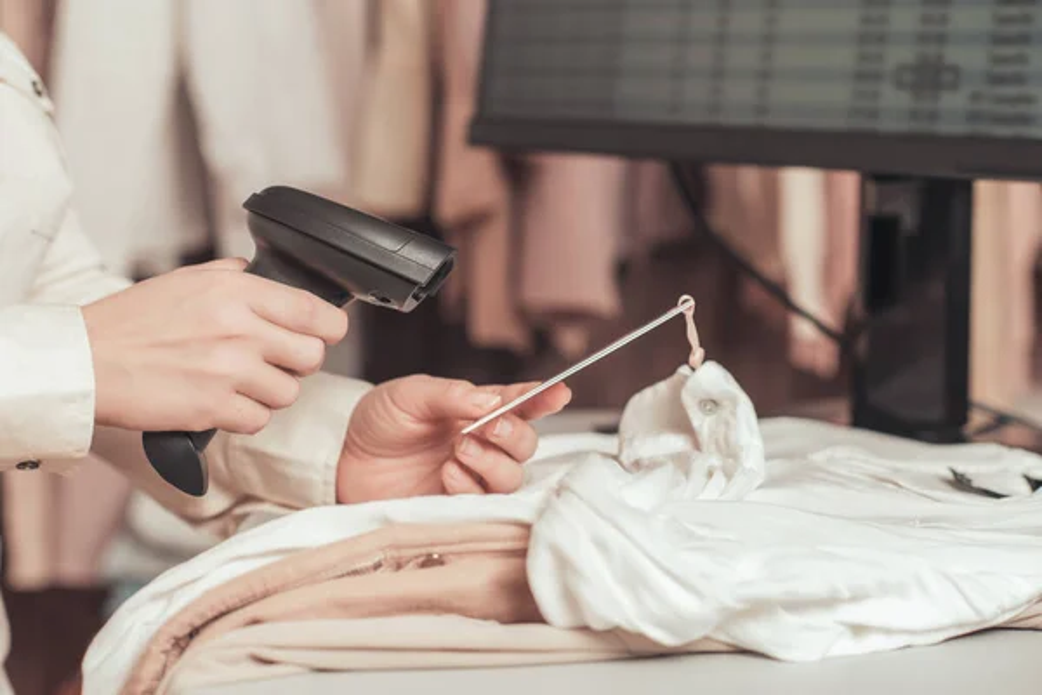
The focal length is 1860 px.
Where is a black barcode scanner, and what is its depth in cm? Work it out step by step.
Position in the image: (320, 270)
Endpoints: (150, 461), (379, 221)
Span in pixels = sqrt((379 - 150)^2 + (461 - 221)^2) = 332 px
Real span ≈ 15.1 cm
Distance from the camera = focal length * real span / span in pixels = 1860 * 15.1 / 332 = 84.6 cm
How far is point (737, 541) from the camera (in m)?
0.787
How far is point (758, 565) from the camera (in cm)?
77.5
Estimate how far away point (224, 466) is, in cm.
99.7
